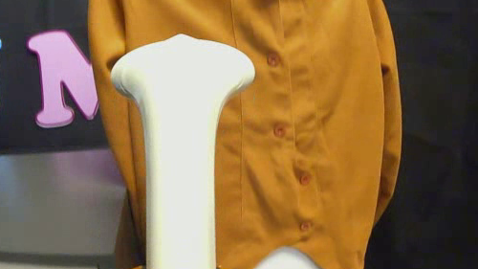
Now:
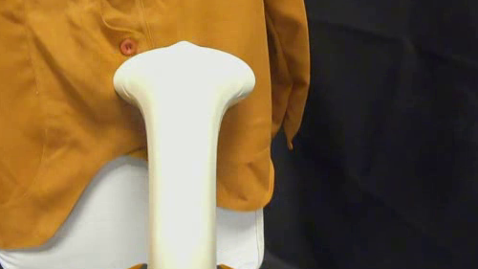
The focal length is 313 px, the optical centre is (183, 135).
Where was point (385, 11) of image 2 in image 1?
[445, 123]
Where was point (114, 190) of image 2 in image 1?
[270, 267]
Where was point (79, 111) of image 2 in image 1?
[266, 214]
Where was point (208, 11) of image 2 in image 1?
[353, 150]
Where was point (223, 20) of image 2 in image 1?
[360, 156]
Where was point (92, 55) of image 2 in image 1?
[283, 177]
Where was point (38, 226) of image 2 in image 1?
out of view
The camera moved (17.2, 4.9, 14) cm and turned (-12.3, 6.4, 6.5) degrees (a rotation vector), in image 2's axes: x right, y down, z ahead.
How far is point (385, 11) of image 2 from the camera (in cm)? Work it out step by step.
Same point in image 1: (445, 123)
Lens distortion: too large to triangulate
Estimated depth: about 47.6 cm
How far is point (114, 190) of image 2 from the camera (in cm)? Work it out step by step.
Same point in image 1: (270, 267)
Lens distortion: too large to triangulate
Estimated depth: about 32.2 cm
